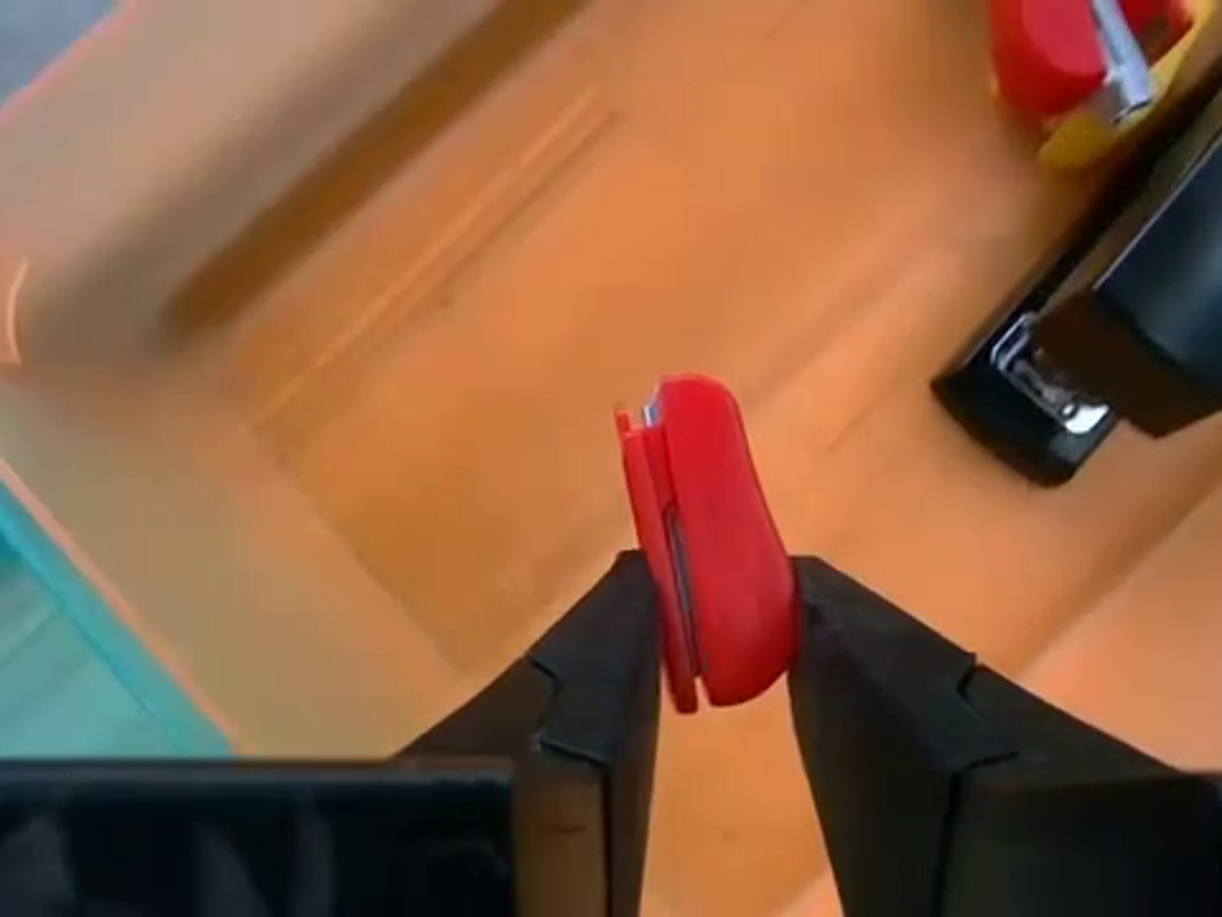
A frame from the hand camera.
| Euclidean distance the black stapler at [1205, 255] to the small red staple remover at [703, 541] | 0.090 m. |
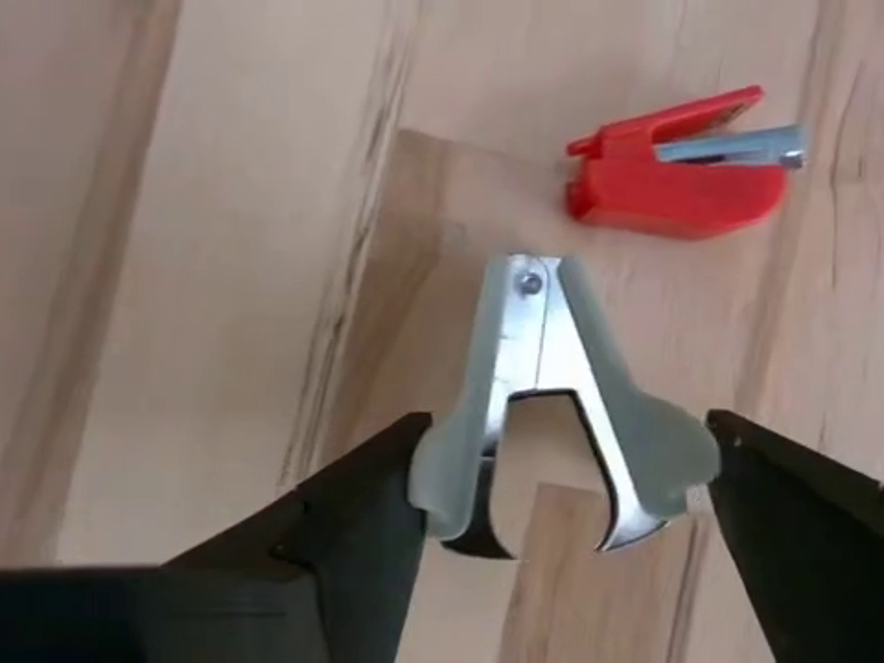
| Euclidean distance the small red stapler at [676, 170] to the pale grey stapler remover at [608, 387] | 0.043 m. |
